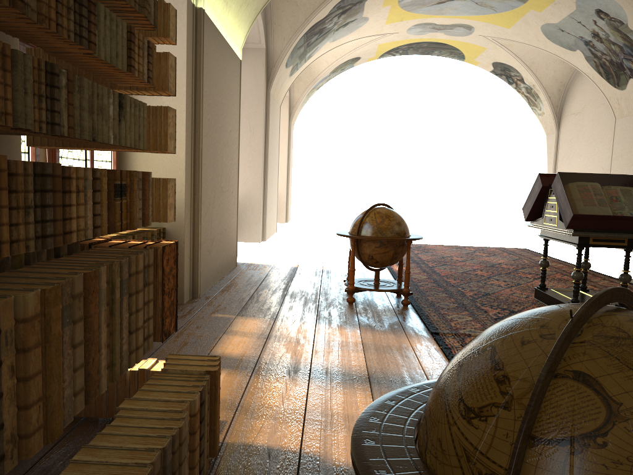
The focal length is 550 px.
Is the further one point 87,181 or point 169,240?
point 169,240

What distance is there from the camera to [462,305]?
25.9 ft

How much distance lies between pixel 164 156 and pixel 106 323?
5032mm

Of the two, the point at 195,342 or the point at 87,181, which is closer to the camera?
the point at 87,181

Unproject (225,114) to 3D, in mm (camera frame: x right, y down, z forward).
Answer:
(-1537, -2263, 9236)

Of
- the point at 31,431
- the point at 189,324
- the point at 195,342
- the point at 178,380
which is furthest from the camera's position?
the point at 189,324

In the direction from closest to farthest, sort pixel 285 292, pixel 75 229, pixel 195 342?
pixel 75 229, pixel 195 342, pixel 285 292

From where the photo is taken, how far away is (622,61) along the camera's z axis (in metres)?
16.2

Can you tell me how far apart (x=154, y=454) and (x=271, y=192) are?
582 inches

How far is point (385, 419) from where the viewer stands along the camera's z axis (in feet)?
5.40

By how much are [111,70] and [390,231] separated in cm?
551

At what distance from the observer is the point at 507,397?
4.10 feet

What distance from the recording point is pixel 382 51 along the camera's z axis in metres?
22.8

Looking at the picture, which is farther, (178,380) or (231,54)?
(231,54)

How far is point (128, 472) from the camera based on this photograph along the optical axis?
2.08 meters

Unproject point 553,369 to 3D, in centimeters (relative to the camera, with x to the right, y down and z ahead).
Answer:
(52, 27, 120)

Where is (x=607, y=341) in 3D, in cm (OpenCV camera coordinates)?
(66, 21, 125)

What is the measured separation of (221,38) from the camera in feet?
28.5

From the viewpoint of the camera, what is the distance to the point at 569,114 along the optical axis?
2182cm

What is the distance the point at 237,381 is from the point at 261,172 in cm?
1093

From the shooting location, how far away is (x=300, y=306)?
24.8 feet

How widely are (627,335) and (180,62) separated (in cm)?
683

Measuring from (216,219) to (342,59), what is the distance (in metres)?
14.8
